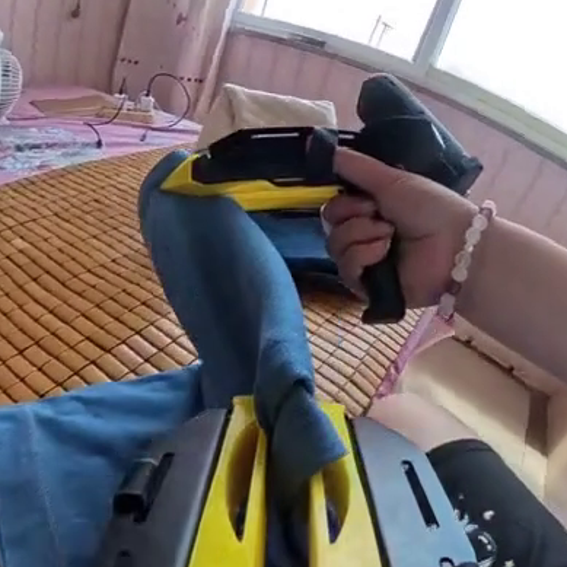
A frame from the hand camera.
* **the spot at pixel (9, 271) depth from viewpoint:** 0.51 m
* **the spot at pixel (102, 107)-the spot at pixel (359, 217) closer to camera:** the spot at pixel (359, 217)
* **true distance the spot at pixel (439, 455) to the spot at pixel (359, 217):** 0.25 m
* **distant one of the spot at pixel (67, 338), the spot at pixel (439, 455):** the spot at pixel (67, 338)
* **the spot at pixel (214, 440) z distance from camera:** 0.10 m
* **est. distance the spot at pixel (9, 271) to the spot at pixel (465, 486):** 0.61 m
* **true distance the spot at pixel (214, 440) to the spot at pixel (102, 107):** 1.54 m
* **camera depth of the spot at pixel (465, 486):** 0.30 m
